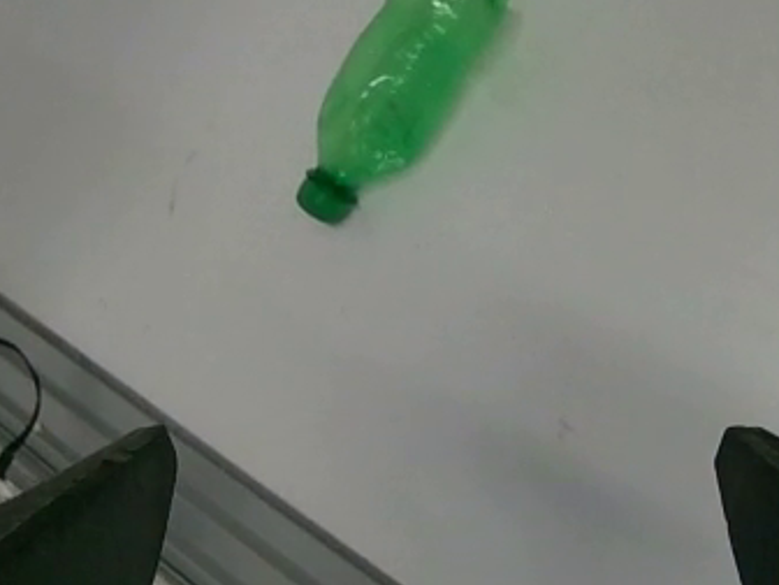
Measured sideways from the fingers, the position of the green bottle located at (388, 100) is 3.0 centimeters to the left.
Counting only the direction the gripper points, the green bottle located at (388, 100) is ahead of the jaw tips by 31.5 centimeters.
